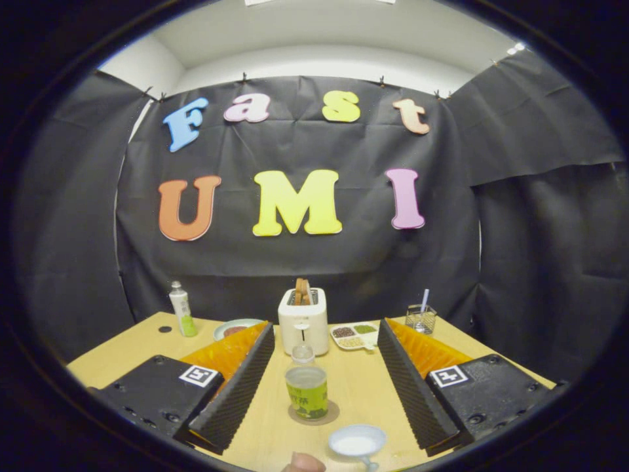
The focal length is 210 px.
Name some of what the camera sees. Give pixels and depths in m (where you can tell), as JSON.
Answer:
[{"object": "wooden counter", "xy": [357, 386], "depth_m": 0.323}, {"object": "juice bottle", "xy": [306, 386]}, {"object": "small white cup", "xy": [357, 444]}, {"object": "round coaster", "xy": [332, 413]}]

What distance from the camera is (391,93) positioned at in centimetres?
85.1

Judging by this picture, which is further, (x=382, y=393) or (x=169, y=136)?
(x=169, y=136)

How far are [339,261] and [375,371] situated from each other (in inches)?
18.88

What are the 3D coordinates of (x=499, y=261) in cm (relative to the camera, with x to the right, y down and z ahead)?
(85.1, 12.9, 68.2)

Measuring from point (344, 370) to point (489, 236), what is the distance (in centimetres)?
92.2

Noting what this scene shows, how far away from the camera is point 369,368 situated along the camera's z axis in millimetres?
394

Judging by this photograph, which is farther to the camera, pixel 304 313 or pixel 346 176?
pixel 346 176

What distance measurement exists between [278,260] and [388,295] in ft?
1.544

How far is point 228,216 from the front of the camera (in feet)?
2.493

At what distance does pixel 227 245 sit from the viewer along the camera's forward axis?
2.457ft

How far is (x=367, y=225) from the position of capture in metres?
0.797

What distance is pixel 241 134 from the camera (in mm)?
791

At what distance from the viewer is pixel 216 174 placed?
771 millimetres

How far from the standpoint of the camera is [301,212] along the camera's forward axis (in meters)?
0.791

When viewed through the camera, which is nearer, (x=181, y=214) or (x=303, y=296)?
(x=303, y=296)

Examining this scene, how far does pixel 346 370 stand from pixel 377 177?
2.598ft

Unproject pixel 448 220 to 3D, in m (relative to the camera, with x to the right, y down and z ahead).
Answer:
(0.612, -0.085, 0.826)
